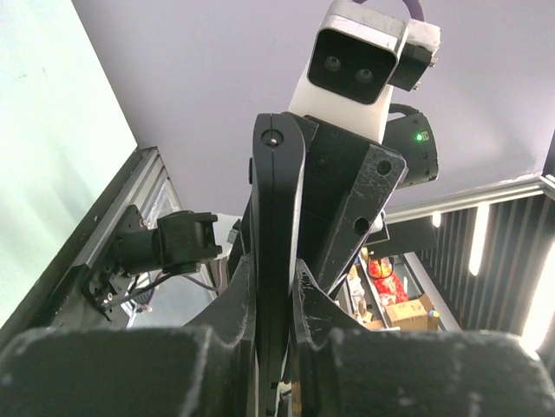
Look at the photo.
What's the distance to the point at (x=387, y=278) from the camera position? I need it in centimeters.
430.4 centimeters
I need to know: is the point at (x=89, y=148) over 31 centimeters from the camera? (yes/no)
Yes
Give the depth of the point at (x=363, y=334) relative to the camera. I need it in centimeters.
3.5 centimeters
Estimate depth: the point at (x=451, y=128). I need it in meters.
0.761 meters
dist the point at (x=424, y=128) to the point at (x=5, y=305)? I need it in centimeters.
40.2 centimeters
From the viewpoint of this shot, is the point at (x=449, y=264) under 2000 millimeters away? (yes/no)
No
